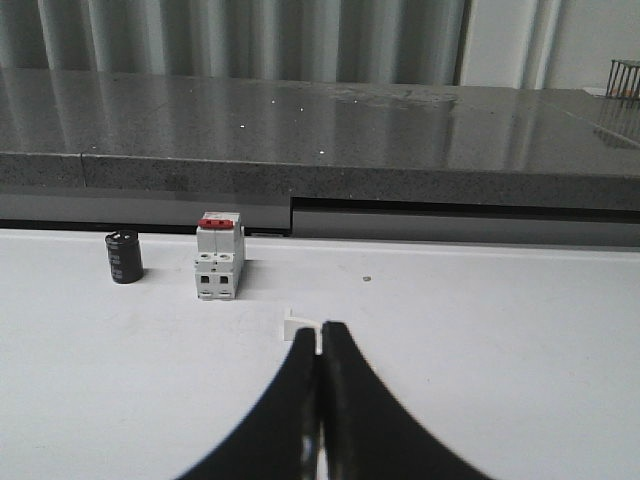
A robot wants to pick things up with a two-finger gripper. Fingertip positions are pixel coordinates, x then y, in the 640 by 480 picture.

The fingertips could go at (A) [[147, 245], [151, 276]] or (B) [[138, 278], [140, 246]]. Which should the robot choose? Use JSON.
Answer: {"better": "B", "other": "slips"}

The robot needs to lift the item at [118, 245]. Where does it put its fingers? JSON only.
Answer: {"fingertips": [[97, 267], [152, 259]]}

